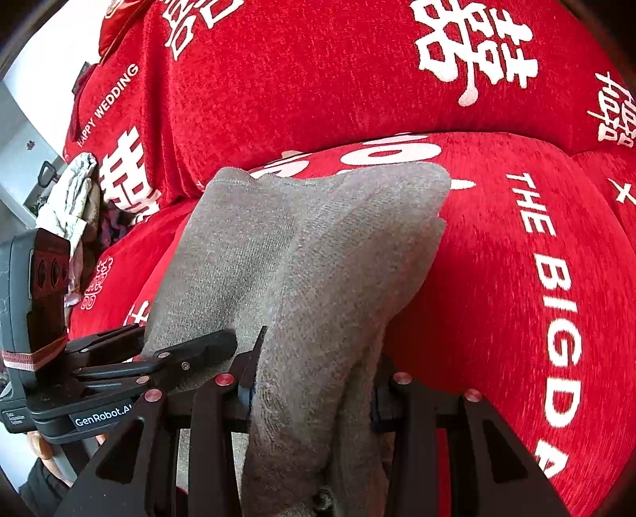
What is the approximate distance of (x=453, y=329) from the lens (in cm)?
13.3

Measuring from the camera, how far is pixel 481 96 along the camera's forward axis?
0.20 m

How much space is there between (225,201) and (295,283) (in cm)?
12.9

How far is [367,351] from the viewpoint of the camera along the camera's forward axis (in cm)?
9.4

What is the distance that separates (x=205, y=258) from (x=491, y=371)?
205mm

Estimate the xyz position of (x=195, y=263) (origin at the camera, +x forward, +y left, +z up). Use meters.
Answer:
(0.164, 0.085, 0.006)

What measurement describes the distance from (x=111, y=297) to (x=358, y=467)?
0.60 metres

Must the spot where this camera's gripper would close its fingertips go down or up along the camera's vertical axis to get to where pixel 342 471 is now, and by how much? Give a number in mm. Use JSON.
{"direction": "down", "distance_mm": 38}

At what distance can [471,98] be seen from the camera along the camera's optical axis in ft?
0.69

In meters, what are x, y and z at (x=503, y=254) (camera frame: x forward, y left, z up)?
(0.144, -0.145, 0.013)

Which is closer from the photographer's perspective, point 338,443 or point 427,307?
point 338,443

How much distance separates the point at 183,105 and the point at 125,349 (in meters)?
0.44

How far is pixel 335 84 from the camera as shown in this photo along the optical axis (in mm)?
258

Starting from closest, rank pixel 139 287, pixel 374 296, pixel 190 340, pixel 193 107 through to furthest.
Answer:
1. pixel 374 296
2. pixel 190 340
3. pixel 193 107
4. pixel 139 287

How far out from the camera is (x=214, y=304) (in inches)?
5.88

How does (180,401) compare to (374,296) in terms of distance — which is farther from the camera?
(374,296)

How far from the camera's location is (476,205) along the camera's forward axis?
0.597ft

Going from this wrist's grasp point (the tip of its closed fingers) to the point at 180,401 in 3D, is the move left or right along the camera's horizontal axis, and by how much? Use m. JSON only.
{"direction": "left", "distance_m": 0.049}

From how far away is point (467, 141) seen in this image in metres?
0.25

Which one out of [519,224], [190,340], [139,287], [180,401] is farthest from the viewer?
[139,287]

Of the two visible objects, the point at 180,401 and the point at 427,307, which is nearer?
the point at 180,401

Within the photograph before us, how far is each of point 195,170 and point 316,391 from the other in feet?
1.74

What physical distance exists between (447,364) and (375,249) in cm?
8.6

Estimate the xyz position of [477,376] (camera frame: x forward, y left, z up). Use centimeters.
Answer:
(11.1, -9.7, -6.2)

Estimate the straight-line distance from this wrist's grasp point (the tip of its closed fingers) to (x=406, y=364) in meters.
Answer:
0.06

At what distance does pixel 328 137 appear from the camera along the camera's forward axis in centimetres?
34.4

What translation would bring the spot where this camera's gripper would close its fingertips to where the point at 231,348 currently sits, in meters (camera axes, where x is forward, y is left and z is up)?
(0.011, 0.051, -0.011)
